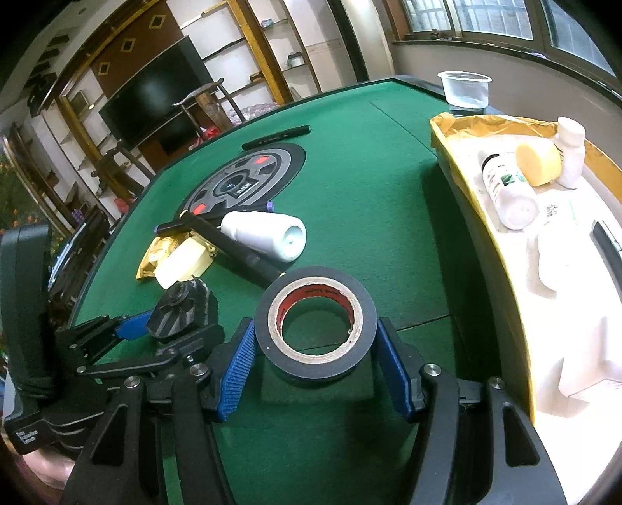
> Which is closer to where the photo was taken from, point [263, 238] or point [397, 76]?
point [263, 238]
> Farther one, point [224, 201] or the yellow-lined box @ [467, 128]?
point [224, 201]
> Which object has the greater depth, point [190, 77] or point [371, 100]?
point [190, 77]
